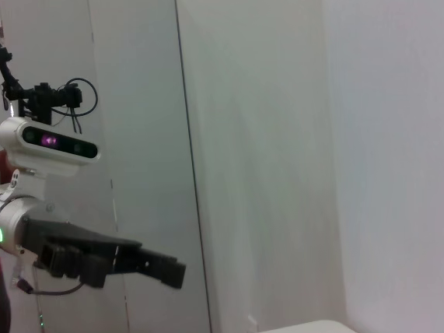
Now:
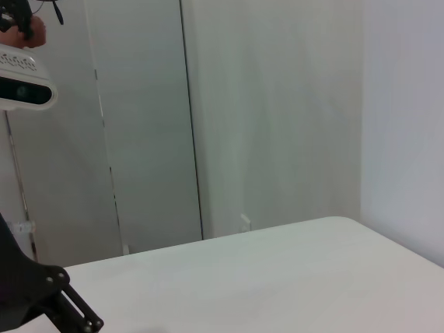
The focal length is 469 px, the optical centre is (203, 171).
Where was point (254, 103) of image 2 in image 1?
[255, 210]
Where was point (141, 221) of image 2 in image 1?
[151, 323]
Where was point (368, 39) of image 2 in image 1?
[339, 168]
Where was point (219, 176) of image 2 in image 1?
[226, 277]
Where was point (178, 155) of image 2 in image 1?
[187, 256]
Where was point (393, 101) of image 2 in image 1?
[362, 219]
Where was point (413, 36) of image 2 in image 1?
[370, 169]
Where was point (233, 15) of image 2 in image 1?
[234, 133]
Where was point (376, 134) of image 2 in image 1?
[352, 246]
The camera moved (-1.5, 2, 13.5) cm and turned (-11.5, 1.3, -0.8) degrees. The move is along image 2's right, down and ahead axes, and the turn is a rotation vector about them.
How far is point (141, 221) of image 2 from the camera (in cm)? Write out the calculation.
In image 1: (151, 323)
Lens distortion: small
Corrected for the turn = (151, 323) rotated by (11.5, -1.3, 0.8) degrees = (141, 224)
Shift in y = 224 - 221 = 3 px, too small to triangulate
Estimated depth: about 201.1 cm
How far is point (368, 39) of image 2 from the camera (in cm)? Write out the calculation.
In image 1: (339, 168)
Lens distortion: small
Corrected for the turn = (339, 168) rotated by (11.5, -1.3, 0.8) degrees = (331, 75)
Shift in x = 331 - 368 = -37 px
Pixels from centre = 331 - 203 = 128 px
Depth = (focal length * move right - pixels from centre * move ahead) / shift = (469 * (-1.5) - 128 * 13.5) / (-37) = (-703.5 - 1728) / (-37) = -2431.5 / (-37) = 65.7 cm
